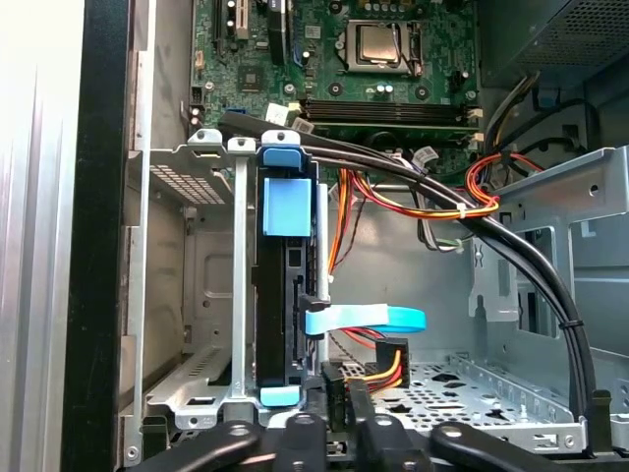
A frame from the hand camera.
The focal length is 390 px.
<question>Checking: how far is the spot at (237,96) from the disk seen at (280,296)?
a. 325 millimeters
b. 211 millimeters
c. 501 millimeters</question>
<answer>b</answer>
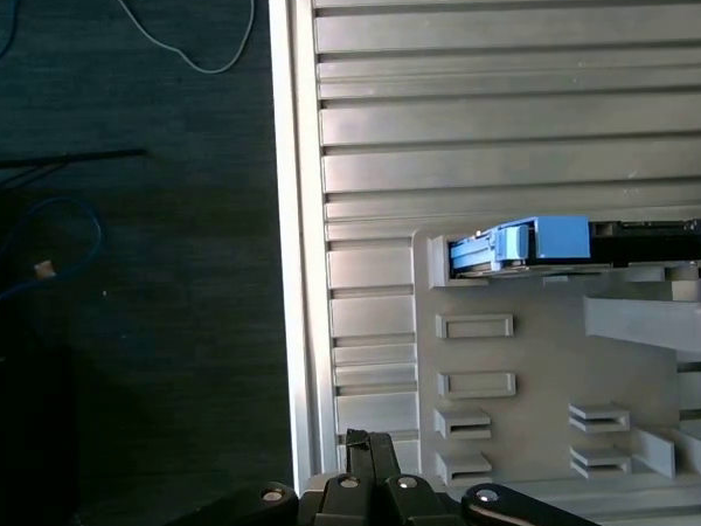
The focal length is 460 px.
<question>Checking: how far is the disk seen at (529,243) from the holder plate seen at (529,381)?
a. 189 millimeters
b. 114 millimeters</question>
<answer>a</answer>
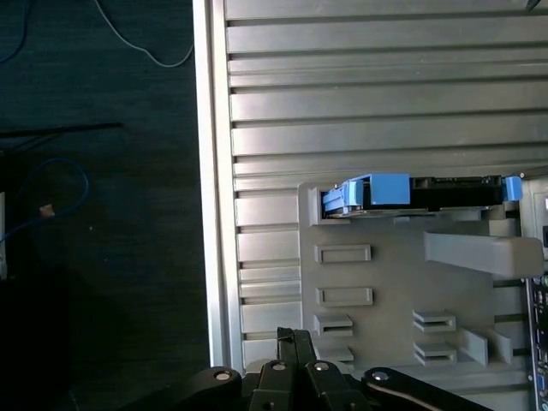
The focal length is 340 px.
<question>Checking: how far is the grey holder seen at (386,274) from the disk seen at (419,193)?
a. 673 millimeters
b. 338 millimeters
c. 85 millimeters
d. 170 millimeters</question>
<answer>d</answer>
